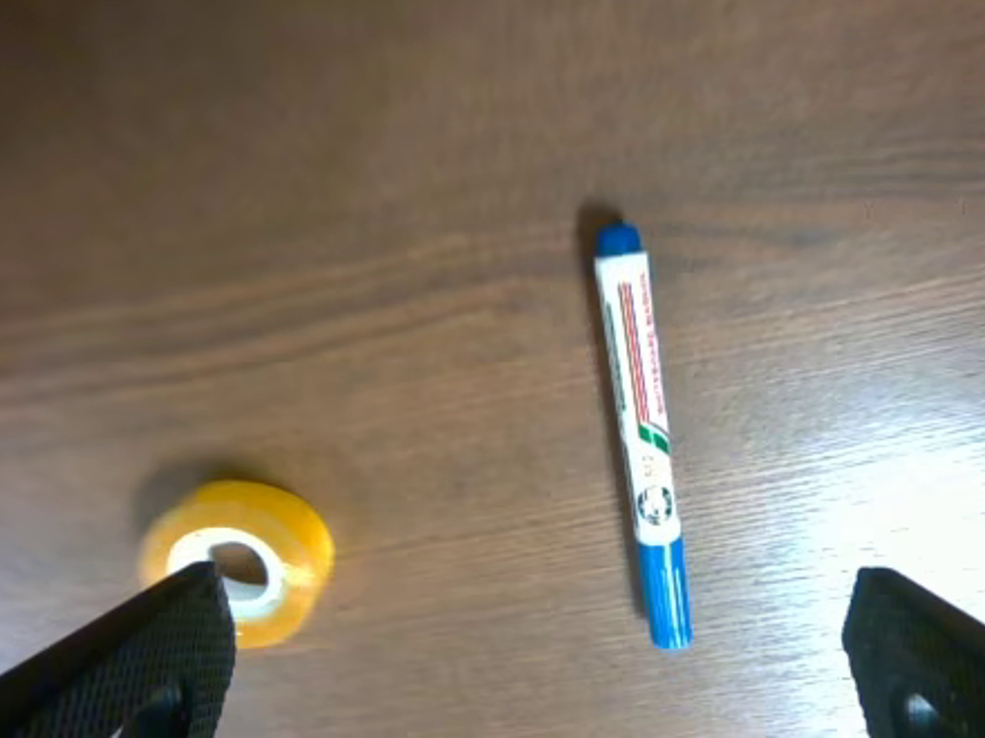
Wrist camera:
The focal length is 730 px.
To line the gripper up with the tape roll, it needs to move 9.8 cm left.
